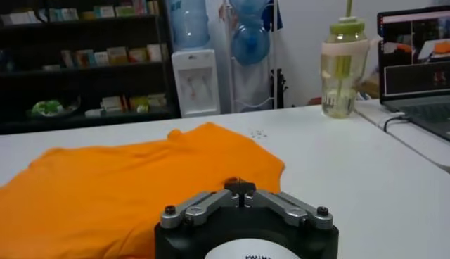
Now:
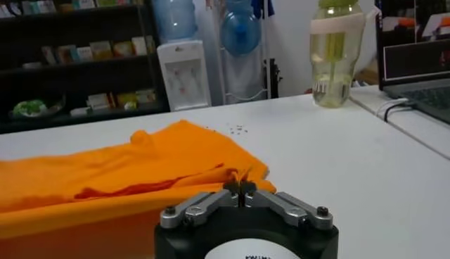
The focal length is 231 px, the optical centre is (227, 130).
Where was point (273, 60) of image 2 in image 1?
[279, 70]
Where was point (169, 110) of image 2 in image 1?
[179, 114]
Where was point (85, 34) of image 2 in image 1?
[102, 39]
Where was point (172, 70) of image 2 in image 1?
[185, 76]
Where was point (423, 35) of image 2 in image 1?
[419, 58]
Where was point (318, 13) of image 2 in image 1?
[328, 37]
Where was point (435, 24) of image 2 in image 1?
[429, 49]
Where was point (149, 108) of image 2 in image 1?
[160, 112]
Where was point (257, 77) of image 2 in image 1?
[264, 86]
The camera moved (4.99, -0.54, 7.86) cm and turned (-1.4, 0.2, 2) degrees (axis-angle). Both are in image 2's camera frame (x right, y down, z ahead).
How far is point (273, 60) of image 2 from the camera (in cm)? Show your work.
Same point in image 1: (279, 70)
Lens distortion: small
Without the rotation = (279, 70) rotated by (1.4, -0.2, -2) degrees = (276, 62)
Shift in x = 276 − 273 = 3 px, too small to triangulate
Depth by eye ≈ 181.2 cm
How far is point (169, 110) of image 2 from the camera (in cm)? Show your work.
Same point in image 1: (179, 114)
Lens distortion: small
Without the rotation = (179, 114) rotated by (1.4, -0.2, -2) degrees = (177, 110)
Shift in x = 177 − 169 = 8 px, too small to triangulate
Depth by eye ≈ 182.7 cm
